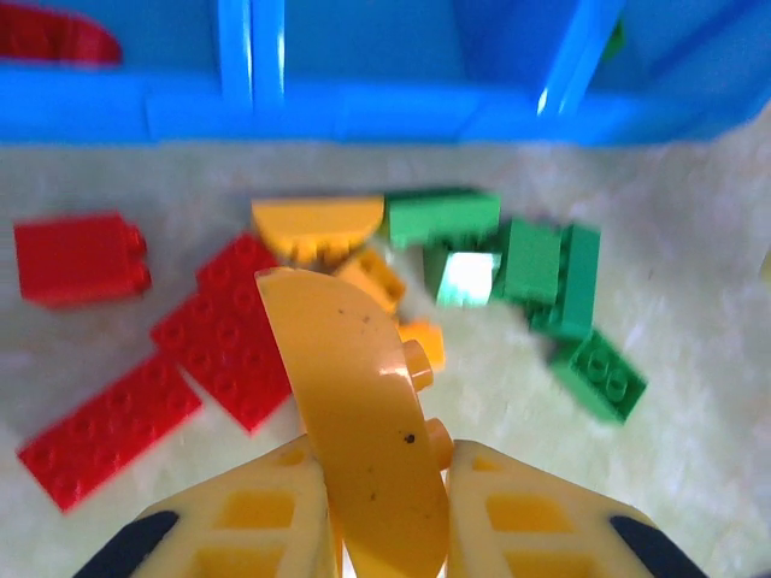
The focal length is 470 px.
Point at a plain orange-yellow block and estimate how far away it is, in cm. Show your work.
Location: (306, 229)
Edges: (258, 231), (375, 230)
Size in the image = √((375 − 258)² + (231 − 230)²) = 117 px
Real size ≈ 5.5 cm
Distance = focal length × real size ÷ size in the image = 470 × 5.5 ÷ 117 = 22.1 cm
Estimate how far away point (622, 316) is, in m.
0.304
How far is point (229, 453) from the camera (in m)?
0.220
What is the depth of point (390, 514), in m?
0.079
